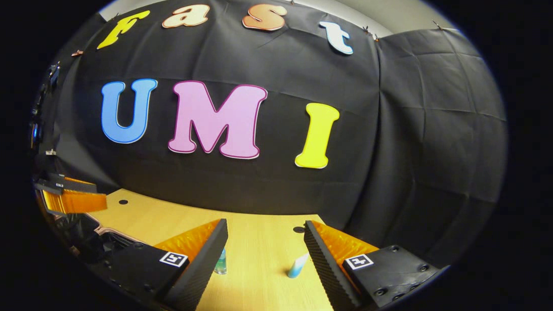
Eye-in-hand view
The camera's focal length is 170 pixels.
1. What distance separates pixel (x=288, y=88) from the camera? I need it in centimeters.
I'd say 58 centimeters.
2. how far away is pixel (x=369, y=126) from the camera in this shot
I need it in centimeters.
I'd estimate 72 centimeters.
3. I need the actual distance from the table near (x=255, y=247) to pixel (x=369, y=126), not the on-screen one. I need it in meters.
I get 0.81 meters.
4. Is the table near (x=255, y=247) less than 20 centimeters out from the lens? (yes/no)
no
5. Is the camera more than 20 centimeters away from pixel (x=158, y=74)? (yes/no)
yes
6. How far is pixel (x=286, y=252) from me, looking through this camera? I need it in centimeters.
The depth is 48 centimeters.
